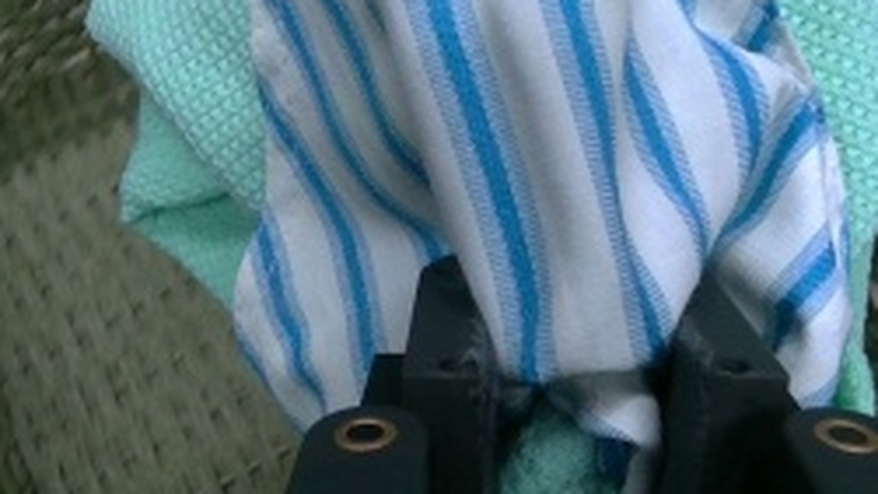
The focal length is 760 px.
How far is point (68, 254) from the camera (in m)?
0.291
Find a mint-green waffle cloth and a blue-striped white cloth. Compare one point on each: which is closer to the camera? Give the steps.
Mint-green waffle cloth: pixel (872, 15), depth ≈ 10.1 cm
Blue-striped white cloth: pixel (540, 106), depth ≈ 7.9 cm
Compare the depths: 7.9 < 10.1
Answer: blue-striped white cloth
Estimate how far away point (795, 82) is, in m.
0.091
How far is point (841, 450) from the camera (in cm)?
6.9
